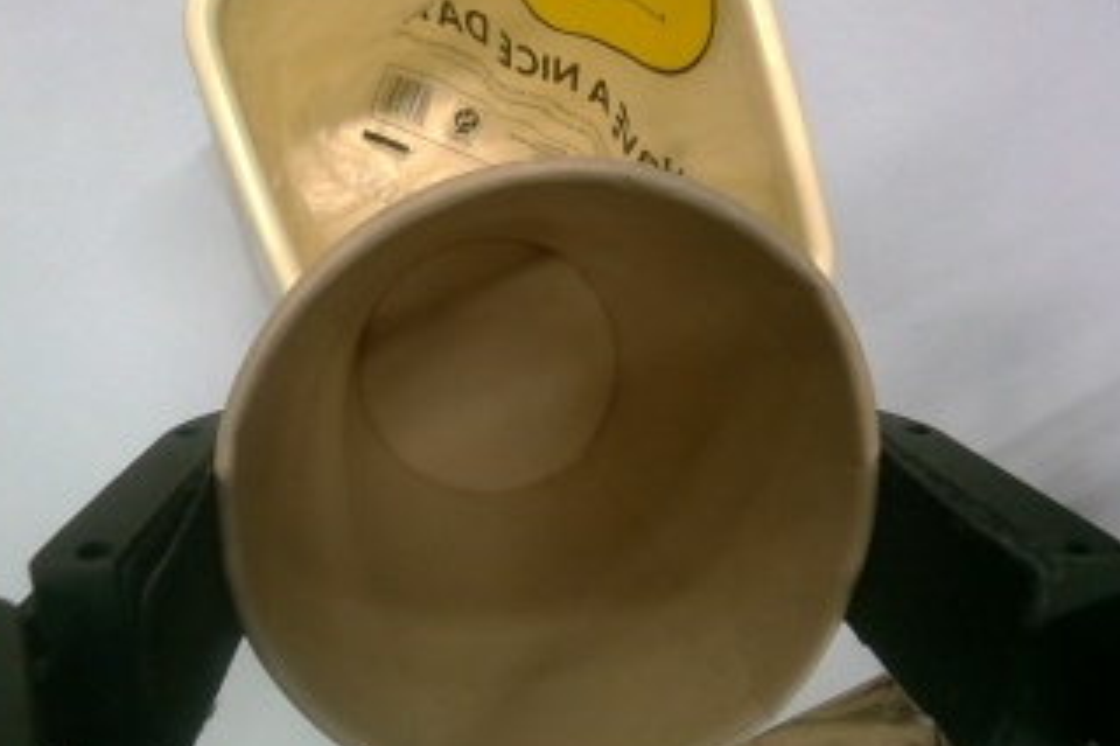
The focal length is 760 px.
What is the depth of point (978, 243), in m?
0.405
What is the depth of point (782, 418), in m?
0.089
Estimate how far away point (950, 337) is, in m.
0.412
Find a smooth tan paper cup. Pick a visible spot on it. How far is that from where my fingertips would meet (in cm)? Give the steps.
Where the fingertips would meet: at (534, 453), depth: about 11.4 cm
Smooth tan paper cup: at (547, 443), depth: about 14.4 cm
Ahead = object depth - fingertip depth = 14.4 - 11.4 = 3.0 cm
Right of the fingertips: about 0.5 cm
Down from the fingertips: about 0.0 cm
Total distance = sqrt(ahead^2 + right^2 + down^2) = sqrt(3.0^2 + 0.5^2 + 0.0^2) = 3.0 cm
